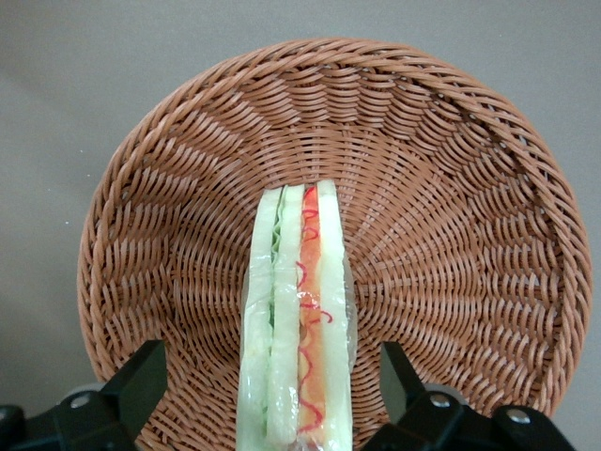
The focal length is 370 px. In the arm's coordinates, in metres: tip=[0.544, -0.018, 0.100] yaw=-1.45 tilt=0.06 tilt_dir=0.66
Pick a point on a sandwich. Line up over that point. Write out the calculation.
Sandwich: pixel (298, 319)
Spot straight below the gripper: (276, 347)
Error right in the picture ≈ 0.009 m
Error up in the picture ≈ 0.009 m
Picture right, in the arm's axes = (cos(yaw), sin(yaw)) = (cos(-1.45), sin(-1.45)) = (0.121, -0.993)
Picture up, in the arm's axes = (-sin(yaw), cos(yaw)) = (0.993, 0.121)
Move = error right × picture right + error up × picture up = 0.009 × (0.121, -0.993) + 0.009 × (0.993, 0.121) = (0.010, -0.008) m
New position = tip + move = (0.544, -0.018) + (0.010, -0.008) = (0.554, -0.026) m
Distance to move = √(0.010² + (-0.008)²) = 0.013 m
Lined up already (within 0.02 m)? 0.013 < 0.02, so yes
